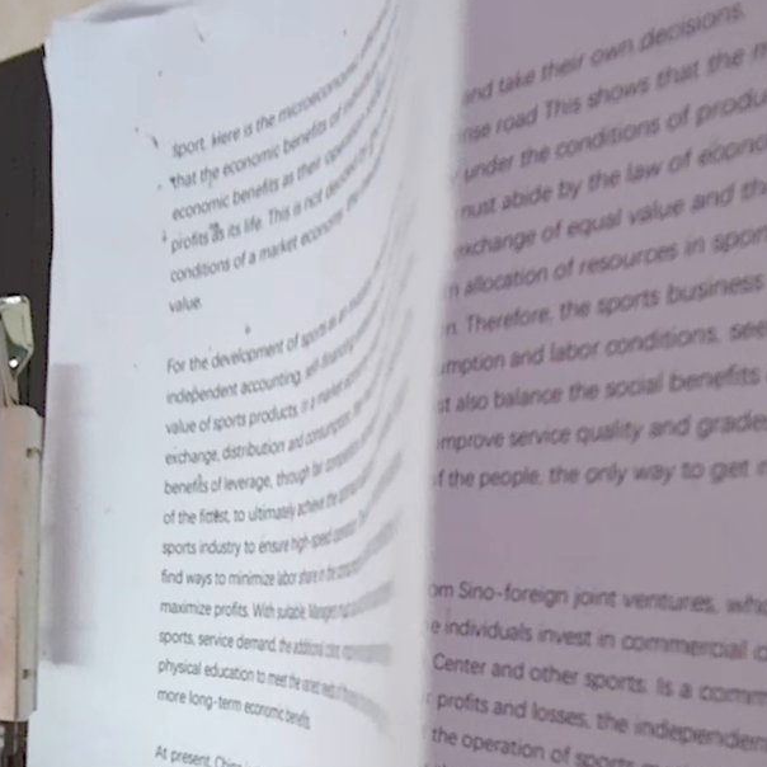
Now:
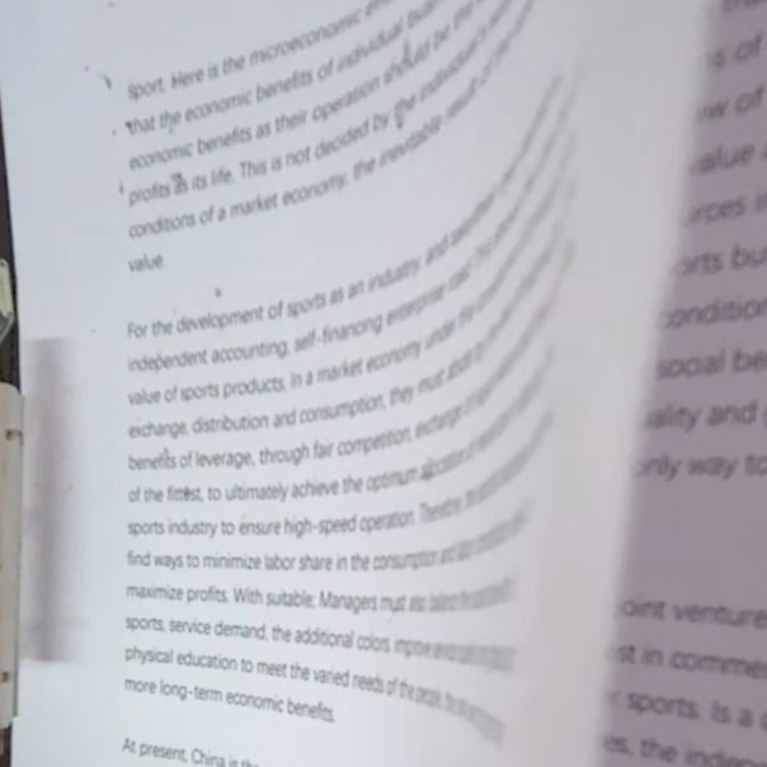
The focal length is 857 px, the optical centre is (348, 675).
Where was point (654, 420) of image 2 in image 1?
[605, 434]
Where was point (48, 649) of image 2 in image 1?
[63, 652]
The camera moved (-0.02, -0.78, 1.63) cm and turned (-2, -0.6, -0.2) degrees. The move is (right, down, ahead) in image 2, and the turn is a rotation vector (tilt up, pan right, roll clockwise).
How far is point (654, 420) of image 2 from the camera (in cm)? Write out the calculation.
Match in image 1: (605, 434)
Lens distortion: small, but non-square pixels can throw off triangulation
Depth by eye ≈ 12.3 cm
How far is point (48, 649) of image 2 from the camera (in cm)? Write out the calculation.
Match in image 1: (63, 652)
Lens distortion: small
Corrected for the turn = (63, 652) rotated by (2, 0.6, 0.2) degrees = (73, 621)
Disparity in y = 621 - 649 = -28 px
Pixels from centre = 621 - 675 = -54 px
Depth = (focal length · move down - pixels from centre · move ahead) / disparity = (857 · (-0.78) - (-54) · 1.63) / (-28) = (-668.46 - (-88.02)) / (-28) = -580.44 / (-28) = 20.7 cm
